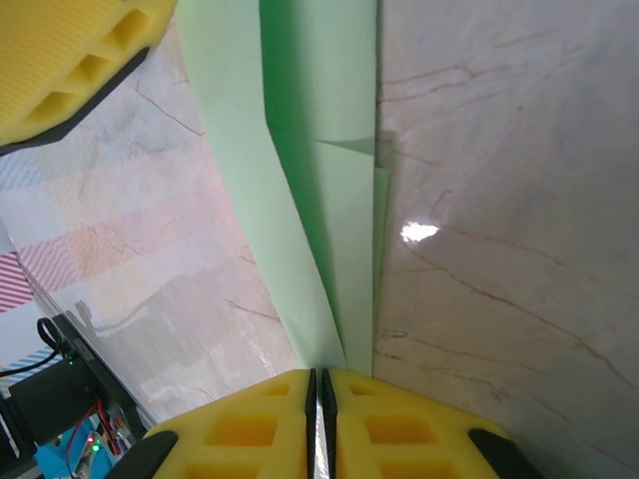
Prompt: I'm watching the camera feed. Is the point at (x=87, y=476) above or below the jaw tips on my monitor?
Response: below

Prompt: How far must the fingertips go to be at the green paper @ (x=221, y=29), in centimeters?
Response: 7.9 cm

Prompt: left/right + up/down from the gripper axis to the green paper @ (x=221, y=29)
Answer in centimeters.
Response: 1.9 cm left / 7.6 cm up

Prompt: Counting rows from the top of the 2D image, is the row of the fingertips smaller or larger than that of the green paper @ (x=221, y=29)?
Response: larger

